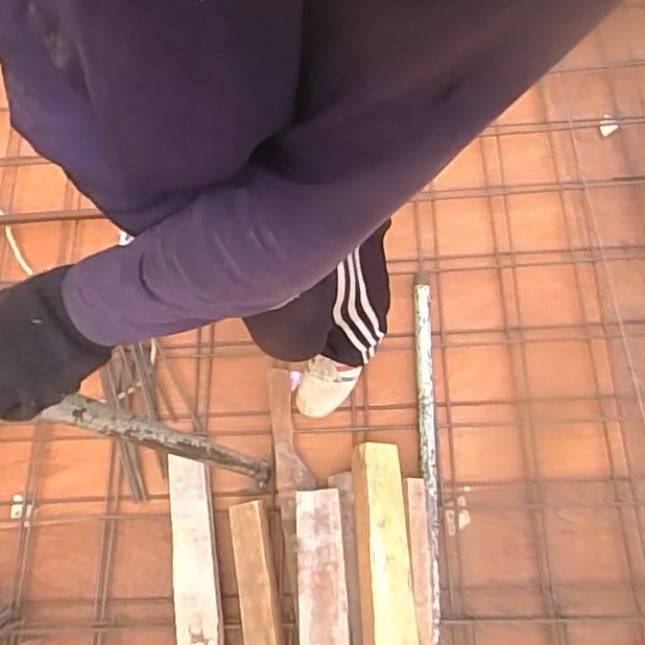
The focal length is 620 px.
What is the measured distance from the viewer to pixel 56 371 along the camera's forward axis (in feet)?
1.45

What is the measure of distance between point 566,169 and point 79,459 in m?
1.16

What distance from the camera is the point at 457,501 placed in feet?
3.75

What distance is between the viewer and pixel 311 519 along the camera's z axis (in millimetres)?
1049

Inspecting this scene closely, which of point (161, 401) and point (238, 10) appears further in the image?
point (161, 401)

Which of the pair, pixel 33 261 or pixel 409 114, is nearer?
pixel 409 114

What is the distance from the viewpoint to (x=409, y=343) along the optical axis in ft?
4.00

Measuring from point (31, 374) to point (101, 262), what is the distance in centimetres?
8.9

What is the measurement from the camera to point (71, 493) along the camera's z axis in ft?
3.95

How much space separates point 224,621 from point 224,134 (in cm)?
102.2

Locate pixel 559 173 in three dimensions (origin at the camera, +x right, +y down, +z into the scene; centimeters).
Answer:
(51.9, -32.5, 130.3)

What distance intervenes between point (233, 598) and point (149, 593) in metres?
0.16

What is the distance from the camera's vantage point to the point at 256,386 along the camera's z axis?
1.25m

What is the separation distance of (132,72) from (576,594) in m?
1.18

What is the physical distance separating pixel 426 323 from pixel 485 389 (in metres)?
0.17

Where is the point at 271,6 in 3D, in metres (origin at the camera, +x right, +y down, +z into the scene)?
(-0.017, -0.107, 0.200)

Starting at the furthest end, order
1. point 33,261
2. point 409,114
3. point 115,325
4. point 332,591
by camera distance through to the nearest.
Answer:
point 33,261 > point 332,591 > point 115,325 > point 409,114

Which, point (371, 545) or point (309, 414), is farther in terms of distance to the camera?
point (309, 414)

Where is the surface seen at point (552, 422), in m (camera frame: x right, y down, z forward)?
(0.432, 0.184, 1.164)

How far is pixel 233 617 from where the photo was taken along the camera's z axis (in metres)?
1.12

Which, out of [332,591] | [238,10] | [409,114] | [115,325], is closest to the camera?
[238,10]

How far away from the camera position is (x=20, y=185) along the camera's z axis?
1381mm

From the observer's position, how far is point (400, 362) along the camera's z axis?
1220mm
